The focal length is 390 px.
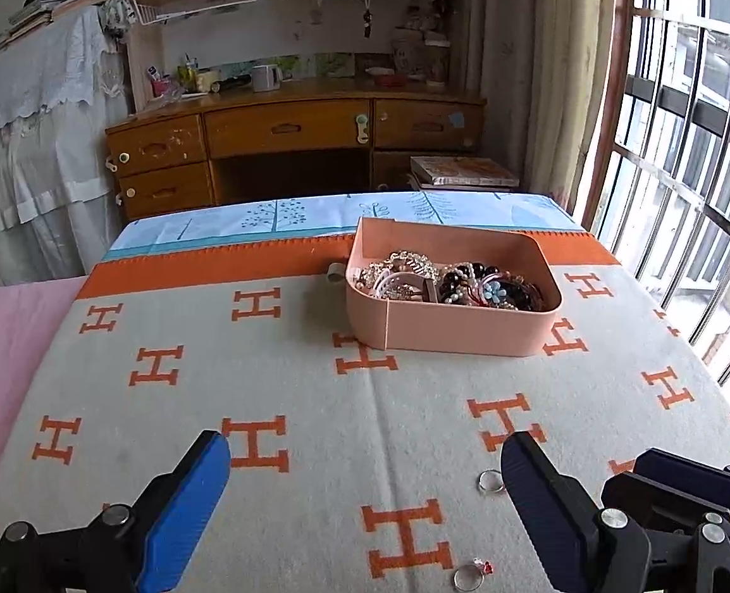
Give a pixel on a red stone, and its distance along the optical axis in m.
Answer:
[469, 577], 0.164 m

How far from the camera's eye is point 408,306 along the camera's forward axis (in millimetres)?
275

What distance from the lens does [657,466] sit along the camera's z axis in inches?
4.74

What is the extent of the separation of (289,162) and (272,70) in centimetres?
39.3

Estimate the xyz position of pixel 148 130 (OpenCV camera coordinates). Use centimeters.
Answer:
(-65.2, -52.2, 97.8)

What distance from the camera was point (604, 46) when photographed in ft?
1.70

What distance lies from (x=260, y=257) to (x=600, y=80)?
69.5 cm

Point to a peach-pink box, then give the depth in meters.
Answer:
(452, 329), 0.285 meters

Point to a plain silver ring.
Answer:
[490, 481]

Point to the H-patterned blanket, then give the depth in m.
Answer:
(300, 386), 0.273 m

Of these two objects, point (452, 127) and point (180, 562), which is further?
point (452, 127)

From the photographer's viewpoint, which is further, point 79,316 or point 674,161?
point 674,161

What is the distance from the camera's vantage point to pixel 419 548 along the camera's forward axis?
0.590ft

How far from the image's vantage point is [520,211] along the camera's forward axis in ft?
1.70

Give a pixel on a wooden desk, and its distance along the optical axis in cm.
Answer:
(300, 139), 107.5 cm

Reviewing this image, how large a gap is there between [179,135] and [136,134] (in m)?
0.15

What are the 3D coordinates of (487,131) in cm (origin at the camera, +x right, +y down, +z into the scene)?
(37.5, -51.6, 108.6)

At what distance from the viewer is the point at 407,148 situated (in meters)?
1.11

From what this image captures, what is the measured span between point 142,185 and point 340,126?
659 millimetres

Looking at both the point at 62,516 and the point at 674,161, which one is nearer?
the point at 62,516

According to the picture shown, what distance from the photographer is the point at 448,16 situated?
118.7 centimetres

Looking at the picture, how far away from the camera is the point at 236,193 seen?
1.30m
